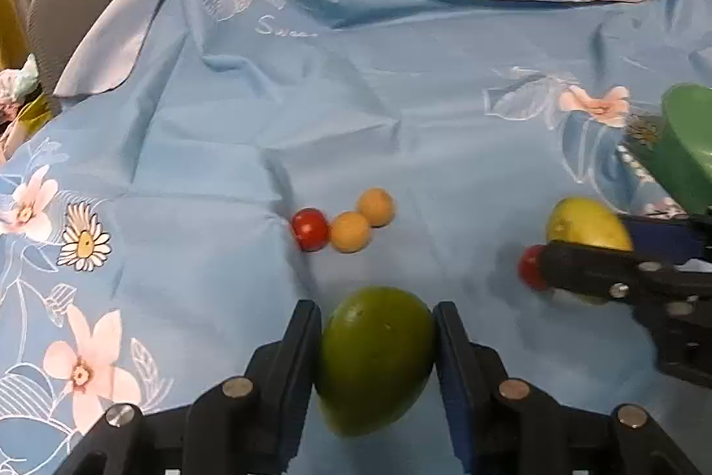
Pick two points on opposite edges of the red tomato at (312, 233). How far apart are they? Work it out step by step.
Actual size ≈ 2.8 cm
Edges: (301, 209), (319, 248)
Apparent size = √((319 − 301)² + (248 − 209)²) = 43 px
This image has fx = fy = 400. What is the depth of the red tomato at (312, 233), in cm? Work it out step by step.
Distance from the camera = focal length × actual size / apparent size = 400 × 2.8 / 43 = 26.0 cm
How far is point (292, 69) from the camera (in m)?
0.40
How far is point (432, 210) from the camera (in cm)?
29.1
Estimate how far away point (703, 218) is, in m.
0.13
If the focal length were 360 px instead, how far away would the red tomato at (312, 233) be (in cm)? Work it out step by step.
Distance from the camera = focal length × actual size / apparent size = 360 × 2.8 / 43 = 23.4 cm
